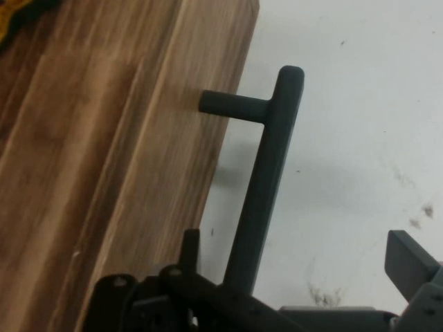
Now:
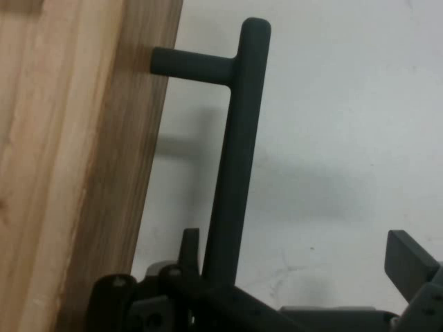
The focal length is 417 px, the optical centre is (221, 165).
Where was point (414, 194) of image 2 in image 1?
out of view
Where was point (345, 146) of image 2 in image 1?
out of view
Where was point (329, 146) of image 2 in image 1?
out of view
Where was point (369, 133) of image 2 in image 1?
out of view
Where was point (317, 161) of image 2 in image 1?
out of view
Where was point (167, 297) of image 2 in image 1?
on the gripper
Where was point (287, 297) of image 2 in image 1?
out of view
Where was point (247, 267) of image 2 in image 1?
out of view
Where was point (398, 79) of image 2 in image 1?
out of view
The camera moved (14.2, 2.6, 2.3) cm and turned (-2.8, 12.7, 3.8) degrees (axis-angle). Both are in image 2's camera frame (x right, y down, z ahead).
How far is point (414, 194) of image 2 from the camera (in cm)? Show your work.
Match in image 1: out of view, so can't triangulate
Estimated depth ≈ 26.8 cm
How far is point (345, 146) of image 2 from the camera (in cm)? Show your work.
Match in image 1: out of view, so can't triangulate
Estimated depth ≈ 27.4 cm
